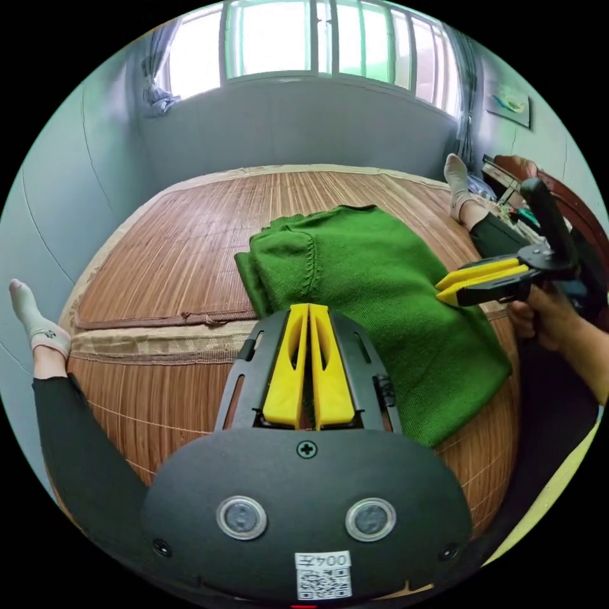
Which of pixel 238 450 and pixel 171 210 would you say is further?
pixel 171 210

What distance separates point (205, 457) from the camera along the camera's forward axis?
0.040 meters

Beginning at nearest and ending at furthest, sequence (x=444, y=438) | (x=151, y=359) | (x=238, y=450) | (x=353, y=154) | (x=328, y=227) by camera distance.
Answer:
(x=238, y=450) < (x=444, y=438) < (x=151, y=359) < (x=328, y=227) < (x=353, y=154)

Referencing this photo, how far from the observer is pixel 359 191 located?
1.610 feet

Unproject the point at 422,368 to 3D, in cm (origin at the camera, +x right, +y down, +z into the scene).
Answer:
(12.3, 6.1, 15.8)

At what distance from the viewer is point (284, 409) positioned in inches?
2.49

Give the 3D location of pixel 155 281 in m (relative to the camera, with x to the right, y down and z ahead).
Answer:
(-0.282, -0.054, 0.262)

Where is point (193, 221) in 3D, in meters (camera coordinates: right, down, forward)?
(-0.299, -0.238, 0.388)

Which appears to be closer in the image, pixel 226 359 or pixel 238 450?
pixel 238 450

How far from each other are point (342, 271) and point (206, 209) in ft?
1.566

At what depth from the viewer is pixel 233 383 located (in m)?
0.071

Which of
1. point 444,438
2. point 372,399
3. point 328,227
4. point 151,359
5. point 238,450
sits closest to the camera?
point 238,450

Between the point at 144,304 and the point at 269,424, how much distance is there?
315 mm

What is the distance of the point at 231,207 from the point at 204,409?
0.484 m

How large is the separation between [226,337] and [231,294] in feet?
0.234

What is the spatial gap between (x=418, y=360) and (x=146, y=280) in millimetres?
453

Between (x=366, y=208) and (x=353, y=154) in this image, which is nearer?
(x=366, y=208)

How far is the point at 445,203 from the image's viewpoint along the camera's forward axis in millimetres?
546

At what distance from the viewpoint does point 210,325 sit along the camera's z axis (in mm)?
213

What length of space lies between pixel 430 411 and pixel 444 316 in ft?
0.355

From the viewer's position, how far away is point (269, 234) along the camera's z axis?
0.258m

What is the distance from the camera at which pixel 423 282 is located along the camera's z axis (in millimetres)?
200

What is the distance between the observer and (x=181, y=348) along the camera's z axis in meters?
0.191
